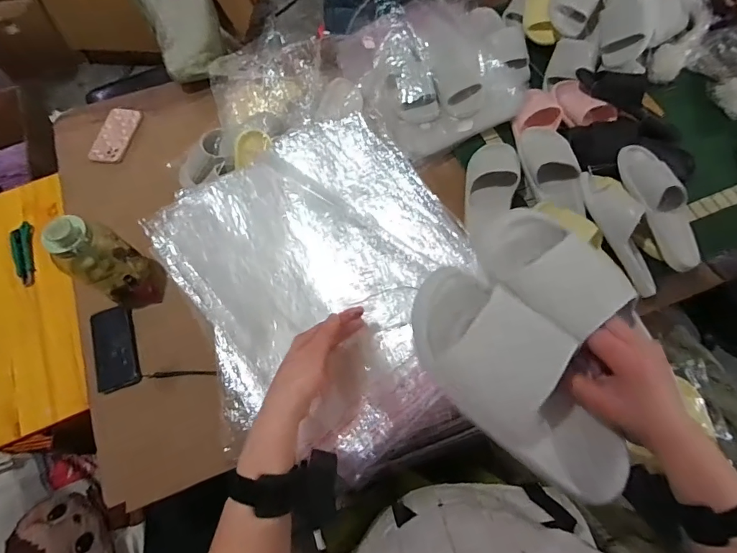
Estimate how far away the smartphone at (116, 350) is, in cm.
79.8
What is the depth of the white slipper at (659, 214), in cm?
84.5
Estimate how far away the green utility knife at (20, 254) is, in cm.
89.9
